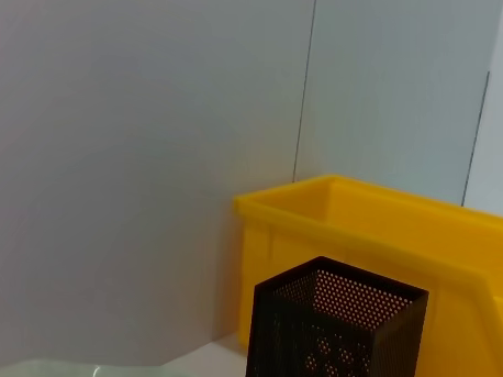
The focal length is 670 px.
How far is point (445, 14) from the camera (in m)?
0.710
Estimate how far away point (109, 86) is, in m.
0.382
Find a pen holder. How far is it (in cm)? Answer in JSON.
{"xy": [336, 367], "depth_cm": 33.4}
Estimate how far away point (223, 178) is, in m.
0.482
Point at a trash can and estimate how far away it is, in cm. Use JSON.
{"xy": [408, 257], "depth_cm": 40.9}
